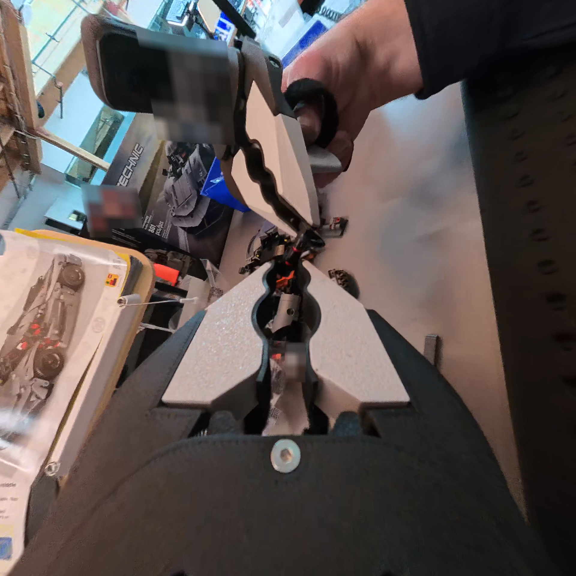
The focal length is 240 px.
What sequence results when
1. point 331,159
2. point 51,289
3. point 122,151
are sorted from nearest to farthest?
1. point 331,159
2. point 51,289
3. point 122,151

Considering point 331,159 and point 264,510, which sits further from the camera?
point 331,159

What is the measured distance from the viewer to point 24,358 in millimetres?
293

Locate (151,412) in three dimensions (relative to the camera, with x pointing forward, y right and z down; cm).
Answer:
(6.0, -3.4, 3.1)

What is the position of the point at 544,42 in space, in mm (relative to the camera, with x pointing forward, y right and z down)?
(166, 176, -169)

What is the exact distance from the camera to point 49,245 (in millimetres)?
326

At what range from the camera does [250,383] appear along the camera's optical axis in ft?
0.224

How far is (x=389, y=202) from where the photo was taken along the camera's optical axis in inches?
10.69

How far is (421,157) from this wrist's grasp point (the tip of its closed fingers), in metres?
0.219

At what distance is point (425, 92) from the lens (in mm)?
198

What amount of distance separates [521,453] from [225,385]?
0.556 feet

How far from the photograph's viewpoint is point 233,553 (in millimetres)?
38

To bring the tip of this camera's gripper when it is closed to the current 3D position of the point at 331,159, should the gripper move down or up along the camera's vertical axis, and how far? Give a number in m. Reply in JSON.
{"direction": "up", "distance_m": 0.071}

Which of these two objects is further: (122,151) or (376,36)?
(122,151)

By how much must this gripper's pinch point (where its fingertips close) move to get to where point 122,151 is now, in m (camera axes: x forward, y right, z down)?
(0.328, -0.329, -0.255)

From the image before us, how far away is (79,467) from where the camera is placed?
0.051 metres

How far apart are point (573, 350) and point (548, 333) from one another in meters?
0.012

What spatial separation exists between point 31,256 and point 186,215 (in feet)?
0.914

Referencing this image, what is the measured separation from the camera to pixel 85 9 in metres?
4.623

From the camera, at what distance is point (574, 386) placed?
0.121 m

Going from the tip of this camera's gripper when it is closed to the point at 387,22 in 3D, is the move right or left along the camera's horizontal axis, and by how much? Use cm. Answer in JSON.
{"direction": "right", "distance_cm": 6.9}

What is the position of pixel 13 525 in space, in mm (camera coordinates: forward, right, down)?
(268, -305, 264)

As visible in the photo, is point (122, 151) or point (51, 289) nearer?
point (51, 289)

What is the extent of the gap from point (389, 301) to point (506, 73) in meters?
0.210

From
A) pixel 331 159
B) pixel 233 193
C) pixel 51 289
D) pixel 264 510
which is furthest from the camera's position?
pixel 51 289

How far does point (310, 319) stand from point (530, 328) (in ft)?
0.454

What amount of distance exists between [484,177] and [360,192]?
0.140m
